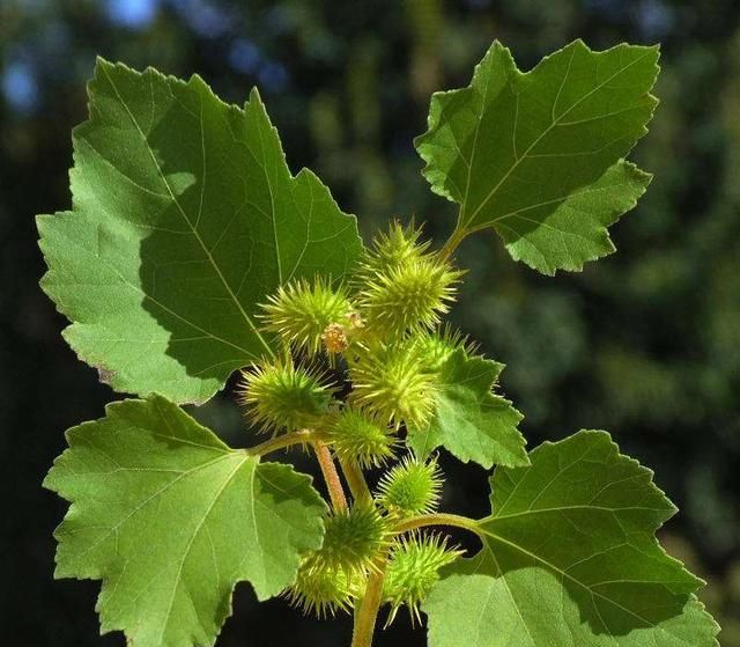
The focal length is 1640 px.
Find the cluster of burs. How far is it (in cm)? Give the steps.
Location: (365, 413)
Edge pixels: (352, 608), (376, 240)
Size in the image = sqrt((376 - 352)**2 + (608 - 240)**2) = 369 px
True size ~ 7.6 cm
Distance from the camera = focal length * true size / size in the image = 1640 * 7.6 / 369 = 33.8 cm
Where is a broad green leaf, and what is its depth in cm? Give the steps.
Location: (182, 234)
Edge pixels: (163, 394), (198, 76)
Size in the image = sqrt((198 - 163)**2 + (394 - 76)**2) = 320 px
True size ~ 6.8 cm
Distance from the camera = focal length * true size / size in the image = 1640 * 6.8 / 320 = 34.9 cm
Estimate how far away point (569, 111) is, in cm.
34.3
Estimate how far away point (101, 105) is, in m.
0.346
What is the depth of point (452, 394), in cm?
33.4
